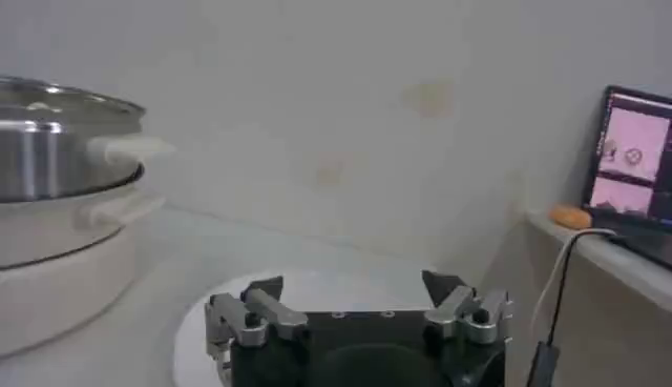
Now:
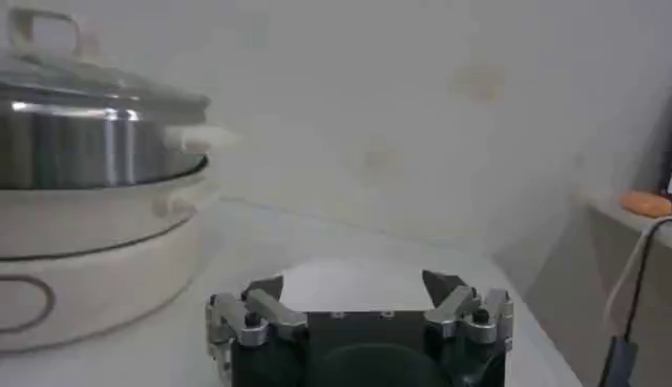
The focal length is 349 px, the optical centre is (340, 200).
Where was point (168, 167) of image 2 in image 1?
[94, 180]
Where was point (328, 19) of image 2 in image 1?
[279, 33]
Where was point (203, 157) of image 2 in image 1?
[137, 167]
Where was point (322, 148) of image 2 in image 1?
[273, 159]
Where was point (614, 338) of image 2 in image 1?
[540, 344]
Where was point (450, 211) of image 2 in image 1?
[397, 223]
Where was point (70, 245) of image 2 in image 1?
out of view
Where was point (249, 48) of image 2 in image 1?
[199, 57]
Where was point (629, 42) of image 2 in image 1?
[555, 70]
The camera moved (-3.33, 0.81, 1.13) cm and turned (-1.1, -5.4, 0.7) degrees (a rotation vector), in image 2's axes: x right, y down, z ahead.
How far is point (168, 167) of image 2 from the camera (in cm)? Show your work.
Match in image 1: (94, 180)
Lens distortion: small
Without the rotation = (94, 180) rotated by (1.1, 5.4, -0.7) degrees = (140, 177)
Shift in x = 140 - 168 = -28 px
Pixels from centre = 140 - 340 = -200 px
Depth = (focal length · move right - pixels from centre · move ahead) / shift = (349 · (-3.33) - (-200) · 1.13) / (-28) = (-1162.17 - (-226)) / (-28) = -936.17 / (-28) = 33.4 cm
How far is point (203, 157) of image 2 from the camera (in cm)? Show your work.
Match in image 1: (137, 167)
Lens distortion: small
Without the rotation = (137, 167) rotated by (1.1, 5.4, -0.7) degrees = (178, 164)
Shift in x = 178 - 203 = -25 px
Pixels from centre = 178 - 340 = -162 px
Depth = (focal length · move right - pixels from centre · move ahead) / shift = (349 · (-3.33) - (-162) · 1.13) / (-25) = (-1162.17 - (-183.06)) / (-25) = -979.11 / (-25) = 39.2 cm
